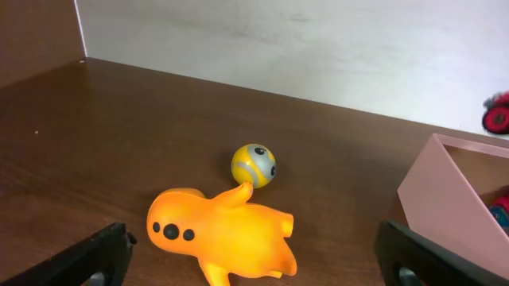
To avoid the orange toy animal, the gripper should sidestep right.
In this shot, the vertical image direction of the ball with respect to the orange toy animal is up.
